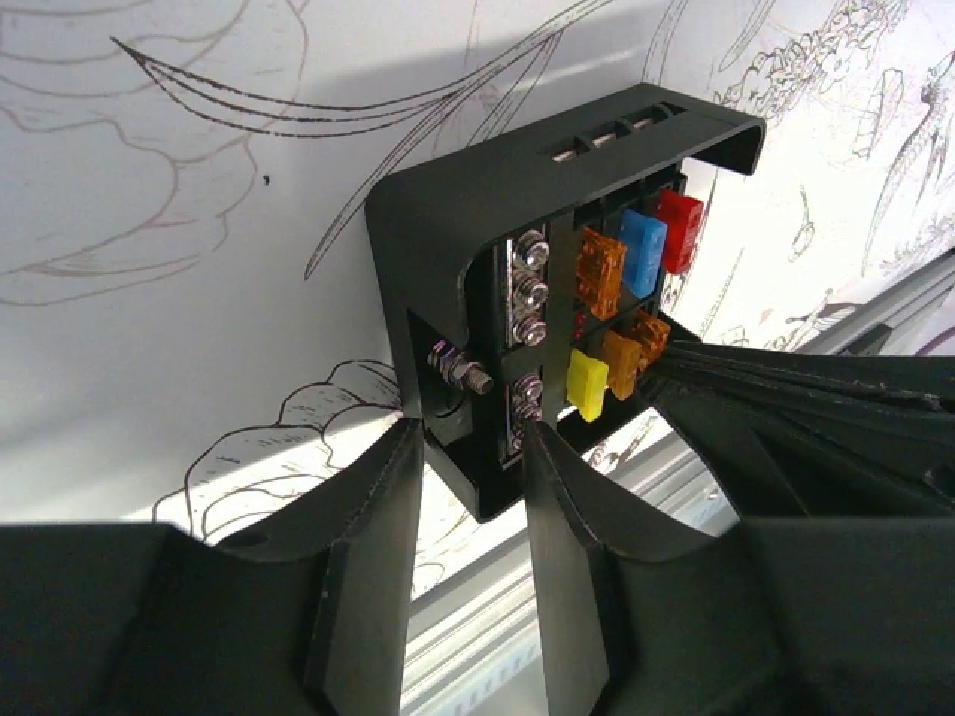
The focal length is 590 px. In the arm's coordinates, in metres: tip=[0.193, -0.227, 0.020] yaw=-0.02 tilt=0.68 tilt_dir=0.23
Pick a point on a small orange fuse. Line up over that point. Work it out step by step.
Small orange fuse: pixel (602, 254)
Where the gripper would land: (451, 428)
Gap right in the picture ~ 0.030 m
Gap up in the picture ~ 0.048 m
Picture right, in the arm's axes = (cos(yaw), sin(yaw)) = (cos(-0.02), sin(-0.02)) = (1.000, -0.020)
Picture up, in the arm's axes = (-sin(yaw), cos(yaw)) = (0.020, 1.000)
Move = gap right * picture right + gap up * picture up = 0.030 * (1.000, -0.020) + 0.048 * (0.020, 1.000) = (0.031, 0.047) m
Goal = tip + move = (0.193, -0.227) + (0.031, 0.047) = (0.224, -0.180) m
Length of the move = sqrt(0.031**2 + 0.047**2) = 0.056 m
Lined up already (within 0.02 m)? 0.056 >= 0.02, so no
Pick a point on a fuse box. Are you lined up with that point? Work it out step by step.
Fuse box: pixel (525, 246)
Where the gripper would land: (451, 428)
Gap right in the picture ~ 0.011 m
Gap up in the picture ~ 0.054 m
Picture right, in the arm's axes = (cos(yaw), sin(yaw)) = (cos(-0.02), sin(-0.02)) = (1.000, -0.020)
Picture up, in the arm's axes = (-sin(yaw), cos(yaw)) = (0.020, 1.000)
Move = gap right * picture right + gap up * picture up = 0.011 * (1.000, -0.020) + 0.054 * (0.020, 1.000) = (0.012, 0.054) m
Goal = tip + move = (0.193, -0.227) + (0.012, 0.054) = (0.205, -0.173) m
Length of the move = sqrt(0.012**2 + 0.054**2) = 0.055 m
Lined up (within 0.02 m)? 0.055 >= 0.02, so no
